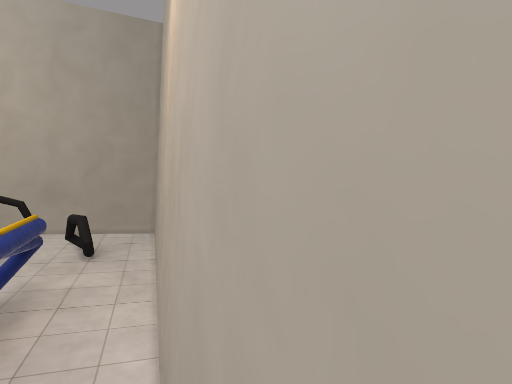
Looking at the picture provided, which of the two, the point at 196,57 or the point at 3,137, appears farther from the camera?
the point at 3,137

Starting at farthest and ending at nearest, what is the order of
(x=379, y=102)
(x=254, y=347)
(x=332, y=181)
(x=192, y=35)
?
(x=192, y=35) > (x=254, y=347) > (x=332, y=181) > (x=379, y=102)

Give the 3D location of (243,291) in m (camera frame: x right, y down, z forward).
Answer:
(-0.009, 0.069, 0.208)

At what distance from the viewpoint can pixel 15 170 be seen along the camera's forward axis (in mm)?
3270

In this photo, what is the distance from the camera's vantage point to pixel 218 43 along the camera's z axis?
32.5 centimetres

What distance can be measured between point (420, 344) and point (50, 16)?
4376 mm

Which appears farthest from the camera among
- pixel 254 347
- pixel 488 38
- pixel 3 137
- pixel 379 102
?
pixel 3 137

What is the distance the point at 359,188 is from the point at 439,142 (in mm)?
30

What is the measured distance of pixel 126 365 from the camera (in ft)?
4.246

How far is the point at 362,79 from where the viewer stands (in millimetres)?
97

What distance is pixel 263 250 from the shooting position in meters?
0.174

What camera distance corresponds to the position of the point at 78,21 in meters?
3.341

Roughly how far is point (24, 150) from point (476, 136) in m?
4.159

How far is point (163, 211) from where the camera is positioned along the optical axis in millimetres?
1490

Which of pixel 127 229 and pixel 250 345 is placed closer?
pixel 250 345

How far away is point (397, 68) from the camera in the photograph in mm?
83

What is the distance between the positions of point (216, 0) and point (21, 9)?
4108mm

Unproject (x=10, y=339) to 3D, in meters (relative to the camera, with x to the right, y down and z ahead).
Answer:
(-1.174, 0.706, 1.424)

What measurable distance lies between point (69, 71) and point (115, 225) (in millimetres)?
1832

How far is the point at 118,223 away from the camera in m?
3.660

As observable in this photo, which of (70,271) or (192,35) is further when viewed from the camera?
(70,271)

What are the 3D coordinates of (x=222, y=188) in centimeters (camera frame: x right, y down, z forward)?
(-3.2, -0.3, 28.0)

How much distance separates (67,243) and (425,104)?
3.677 m
